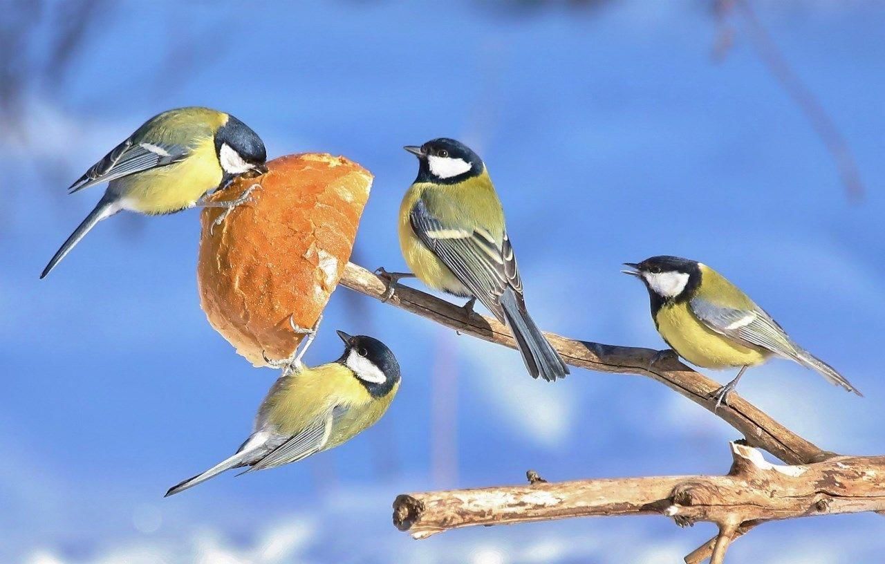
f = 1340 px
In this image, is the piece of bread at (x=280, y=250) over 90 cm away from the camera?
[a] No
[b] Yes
[a]
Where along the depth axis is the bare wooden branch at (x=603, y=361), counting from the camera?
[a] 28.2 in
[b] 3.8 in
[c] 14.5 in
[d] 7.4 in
[a]
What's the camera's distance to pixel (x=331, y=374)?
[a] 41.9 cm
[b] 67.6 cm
[b]
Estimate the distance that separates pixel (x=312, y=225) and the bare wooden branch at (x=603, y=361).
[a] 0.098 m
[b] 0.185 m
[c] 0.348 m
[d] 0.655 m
[b]
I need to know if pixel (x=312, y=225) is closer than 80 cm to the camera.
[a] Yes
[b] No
[a]
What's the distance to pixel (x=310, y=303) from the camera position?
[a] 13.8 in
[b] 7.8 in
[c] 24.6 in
[c]
